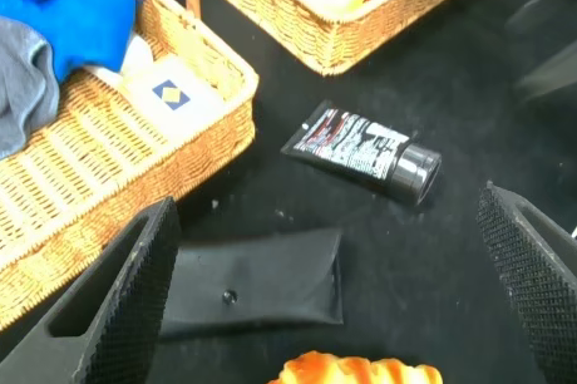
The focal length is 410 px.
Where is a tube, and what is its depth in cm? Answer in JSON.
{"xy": [364, 151], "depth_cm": 34.0}
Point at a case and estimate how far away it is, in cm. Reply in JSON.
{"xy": [254, 285], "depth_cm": 28.2}
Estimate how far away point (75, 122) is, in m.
0.355
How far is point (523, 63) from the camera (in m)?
0.455
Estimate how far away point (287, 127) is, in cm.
38.6
